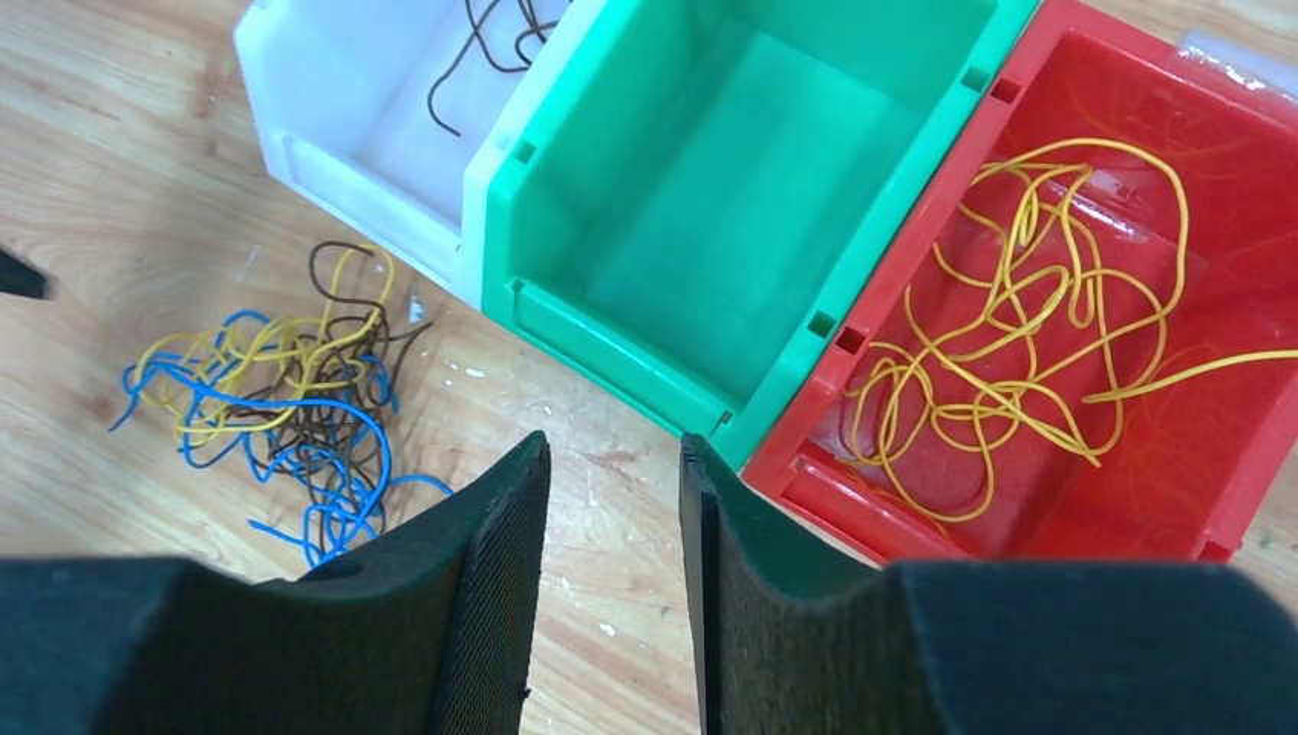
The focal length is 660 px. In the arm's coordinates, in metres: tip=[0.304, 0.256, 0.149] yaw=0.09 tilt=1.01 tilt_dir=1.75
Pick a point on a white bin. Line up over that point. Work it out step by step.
White bin: at (345, 60)
Where the gripper would land: (676, 451)
Error right in the picture ≈ -0.136 m
Error up in the picture ≈ 0.166 m
Picture right, in the arm's axes = (cos(yaw), sin(yaw)) = (cos(0.09), sin(0.09)) = (0.996, 0.090)
Picture up, in the arm's axes = (-sin(yaw), cos(yaw)) = (-0.090, 0.996)
Move = error right × picture right + error up × picture up = -0.136 × (0.996, 0.090) + 0.166 × (-0.090, 0.996) = (-0.150, 0.153) m
New position = tip + move = (0.304, 0.256) + (-0.150, 0.153) = (0.154, 0.409) m
Length of the move = √((-0.150)² + 0.153²) = 0.214 m
Lined up already (within 0.02 m)? 0.214 ≥ 0.02, so no
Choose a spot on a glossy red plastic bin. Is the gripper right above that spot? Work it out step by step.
Glossy red plastic bin: at (1093, 83)
Where the gripper would land: (676, 451)
Error right in the picture ≈ 0.140 m
Error up in the picture ≈ 0.115 m
Picture right, in the arm's axes = (cos(yaw), sin(yaw)) = (cos(0.09), sin(0.09)) = (0.996, 0.090)
Picture up, in the arm's axes = (-sin(yaw), cos(yaw)) = (-0.090, 0.996)
Move = error right × picture right + error up × picture up = 0.140 × (0.996, 0.090) + 0.115 × (-0.090, 0.996) = (0.129, 0.127) m
New position = tip + move = (0.304, 0.256) + (0.129, 0.127) = (0.433, 0.383) m
Length of the move = √(0.129² + 0.127²) = 0.181 m
Lined up (within 0.02 m)? 0.181 ≥ 0.02, so no
